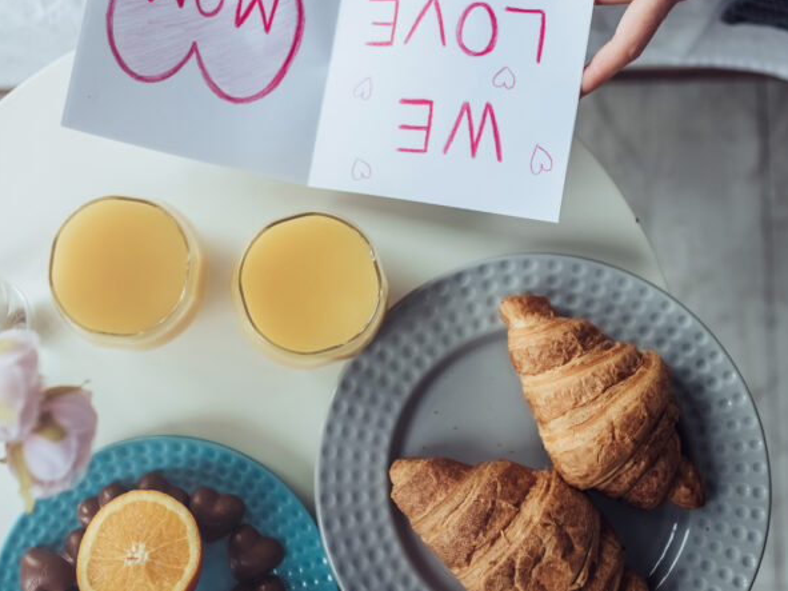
The overall length of the croissant at 599,406 works out to 0.16 metres.
The length of the golden croissant at 510,527 is about 0.16 metres.
From the viewpoint of this photo, the gray ceramic plate at 492,419 is 0.76 metres away.
The real-world width of the croissant at 599,406 is close to 0.08 metres.
In reality, the gray ceramic plate at 492,419 is 0.26 metres wide.
